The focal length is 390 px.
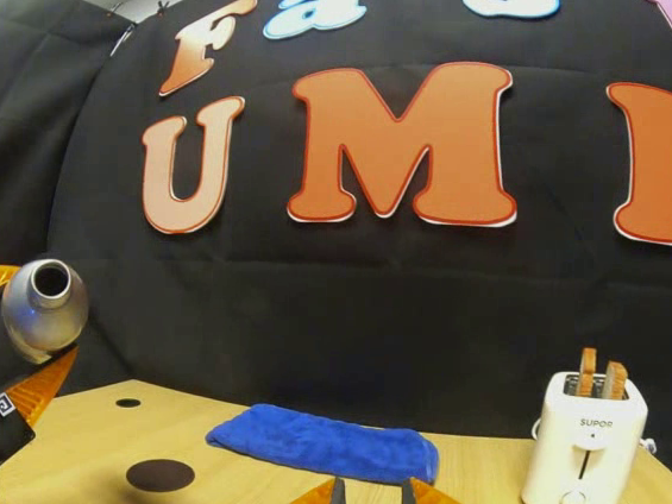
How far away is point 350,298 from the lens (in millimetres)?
648

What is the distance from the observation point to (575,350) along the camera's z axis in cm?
49.2

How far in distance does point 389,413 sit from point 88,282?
934mm

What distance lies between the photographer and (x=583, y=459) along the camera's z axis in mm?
278

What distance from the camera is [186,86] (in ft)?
2.872

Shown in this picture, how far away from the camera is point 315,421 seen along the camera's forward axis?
0.621 metres

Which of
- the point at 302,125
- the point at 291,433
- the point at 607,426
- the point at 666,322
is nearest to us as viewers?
the point at 607,426

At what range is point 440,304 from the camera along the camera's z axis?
58.6 centimetres

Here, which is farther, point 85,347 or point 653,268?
point 85,347

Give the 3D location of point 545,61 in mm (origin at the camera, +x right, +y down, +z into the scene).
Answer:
(337, -395, 506)

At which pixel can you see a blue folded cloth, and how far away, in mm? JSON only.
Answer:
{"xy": [322, 445], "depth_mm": 527}

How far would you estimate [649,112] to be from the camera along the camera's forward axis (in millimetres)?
415

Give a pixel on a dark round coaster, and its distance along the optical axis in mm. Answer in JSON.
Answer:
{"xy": [161, 474], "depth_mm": 412}

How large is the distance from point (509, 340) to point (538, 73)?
0.517 metres

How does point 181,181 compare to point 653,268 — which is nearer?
point 653,268

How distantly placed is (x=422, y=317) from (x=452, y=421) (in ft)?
0.717

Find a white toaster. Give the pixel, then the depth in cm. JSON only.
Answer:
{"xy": [586, 445], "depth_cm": 27.5}

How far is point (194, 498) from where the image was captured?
0.363m

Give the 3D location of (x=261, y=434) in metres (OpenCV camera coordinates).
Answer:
(-0.134, 0.342, 0.566)

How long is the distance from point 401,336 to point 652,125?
0.595 metres

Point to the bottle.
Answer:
[41,307]
